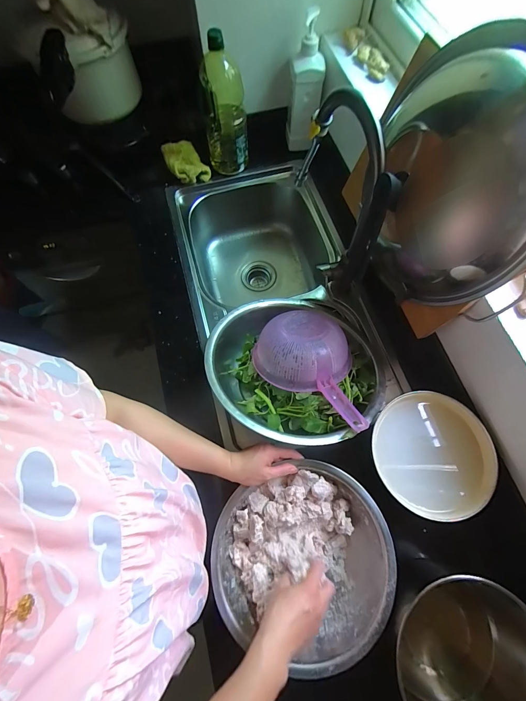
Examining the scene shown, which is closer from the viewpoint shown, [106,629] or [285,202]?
[106,629]

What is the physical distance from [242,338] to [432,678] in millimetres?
692

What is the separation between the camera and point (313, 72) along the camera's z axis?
0.74 meters

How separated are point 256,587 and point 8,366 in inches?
18.49

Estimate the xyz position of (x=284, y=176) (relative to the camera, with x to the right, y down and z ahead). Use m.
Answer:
(0.065, -0.531, 0.906)

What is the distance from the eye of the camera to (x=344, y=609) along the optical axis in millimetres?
494

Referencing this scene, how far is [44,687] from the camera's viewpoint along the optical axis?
20.2cm

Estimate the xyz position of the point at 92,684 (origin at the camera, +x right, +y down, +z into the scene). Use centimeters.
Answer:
(-12.8, 25.2, 22.8)

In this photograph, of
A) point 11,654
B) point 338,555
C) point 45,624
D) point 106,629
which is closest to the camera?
point 11,654

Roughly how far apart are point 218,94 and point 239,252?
1.363 feet

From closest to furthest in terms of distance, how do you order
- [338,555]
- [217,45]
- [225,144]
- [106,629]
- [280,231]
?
[106,629]
[338,555]
[217,45]
[225,144]
[280,231]

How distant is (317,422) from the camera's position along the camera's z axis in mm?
526

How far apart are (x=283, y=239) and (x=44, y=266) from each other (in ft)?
2.82

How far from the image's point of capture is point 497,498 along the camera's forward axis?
0.56m

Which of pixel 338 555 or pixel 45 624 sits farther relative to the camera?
pixel 338 555

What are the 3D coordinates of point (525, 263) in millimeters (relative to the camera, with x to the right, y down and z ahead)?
(345, -114, 391)

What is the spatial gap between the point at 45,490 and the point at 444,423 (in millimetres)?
580

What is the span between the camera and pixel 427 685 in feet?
1.58

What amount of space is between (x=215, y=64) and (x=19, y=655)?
97.3 centimetres

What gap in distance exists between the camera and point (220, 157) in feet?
2.90

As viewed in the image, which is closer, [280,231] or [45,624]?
[45,624]

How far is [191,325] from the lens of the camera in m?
0.72

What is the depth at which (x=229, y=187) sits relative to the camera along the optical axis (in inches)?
35.08
